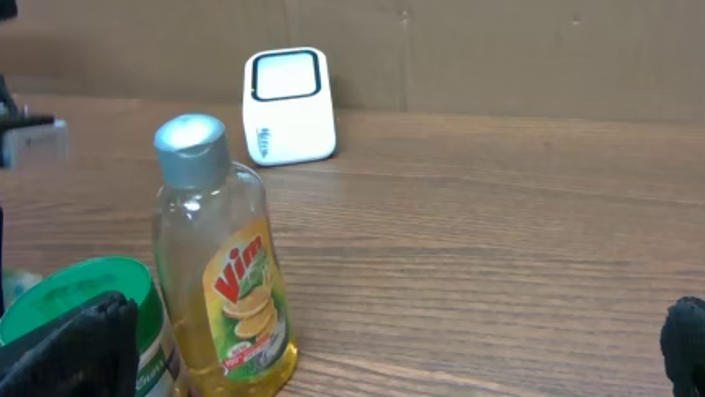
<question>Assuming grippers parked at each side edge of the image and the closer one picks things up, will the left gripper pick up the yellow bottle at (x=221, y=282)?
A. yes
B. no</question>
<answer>A</answer>
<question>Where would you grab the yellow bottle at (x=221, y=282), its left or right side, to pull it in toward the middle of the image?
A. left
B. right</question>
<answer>B</answer>
